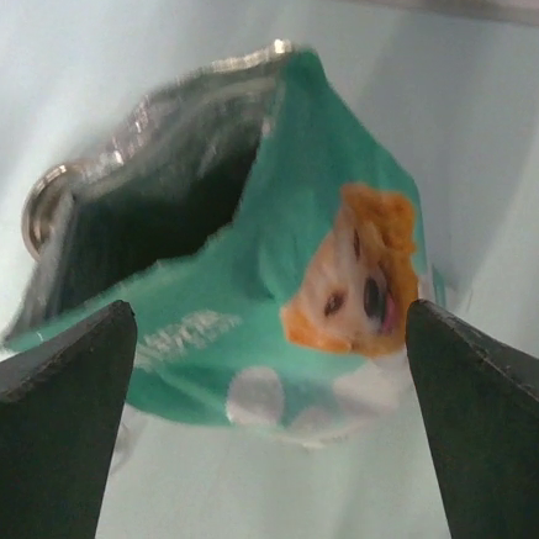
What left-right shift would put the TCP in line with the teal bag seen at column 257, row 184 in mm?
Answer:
5 to the left
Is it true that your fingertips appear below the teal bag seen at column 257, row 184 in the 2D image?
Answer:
yes
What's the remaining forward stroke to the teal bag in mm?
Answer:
72
